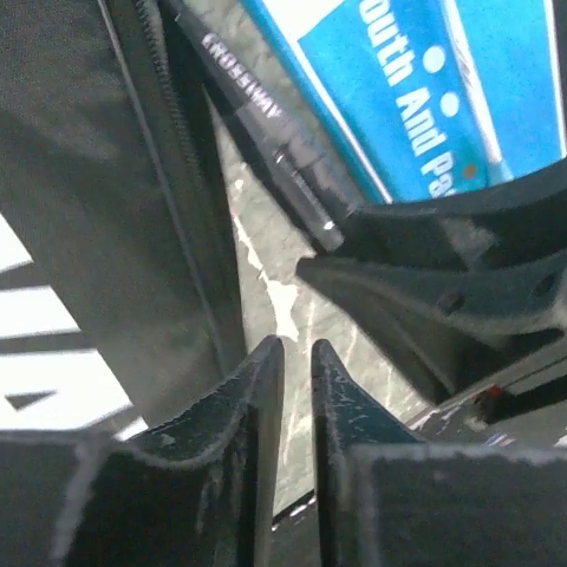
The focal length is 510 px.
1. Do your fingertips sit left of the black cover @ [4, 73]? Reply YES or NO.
NO
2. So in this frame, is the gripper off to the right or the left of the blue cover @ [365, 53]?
left
